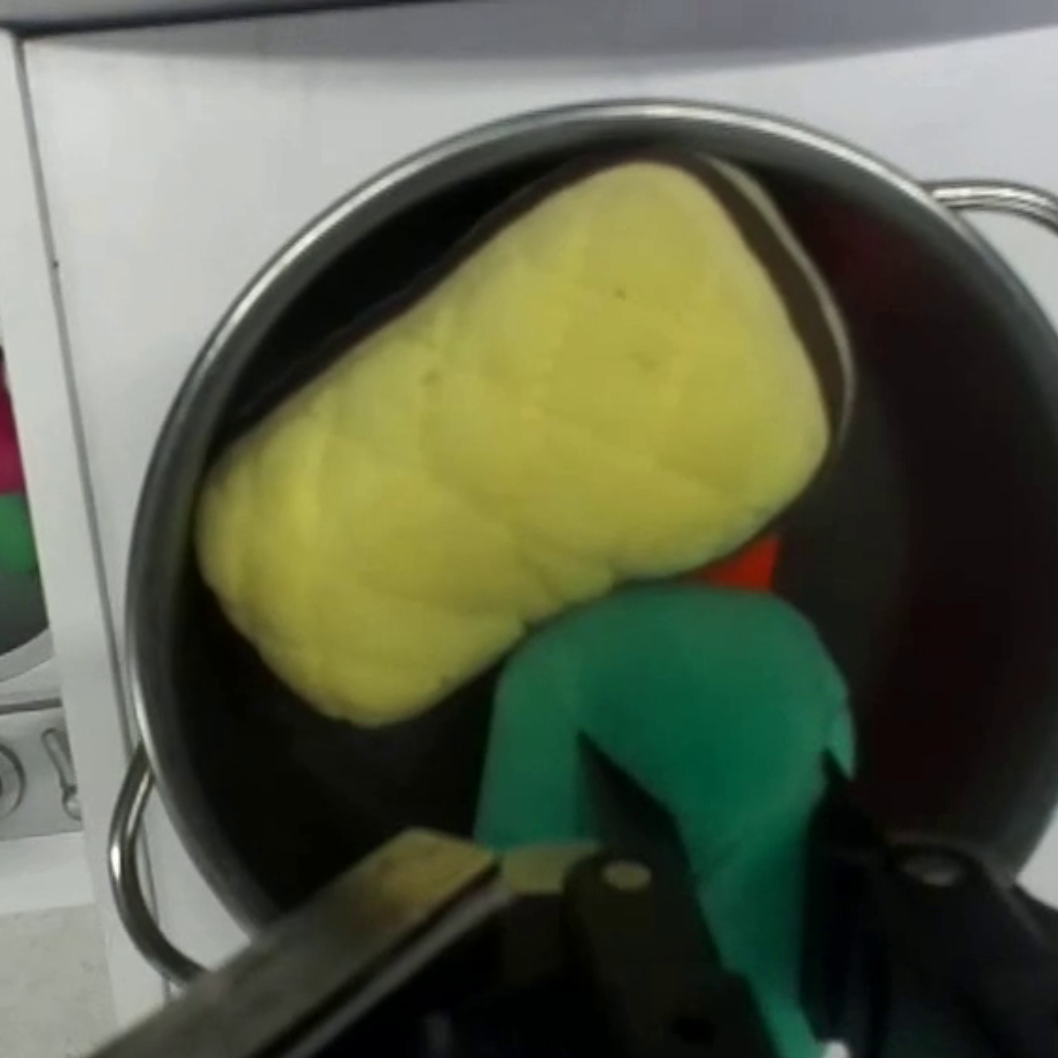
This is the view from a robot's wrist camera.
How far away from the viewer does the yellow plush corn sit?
15.1 cm
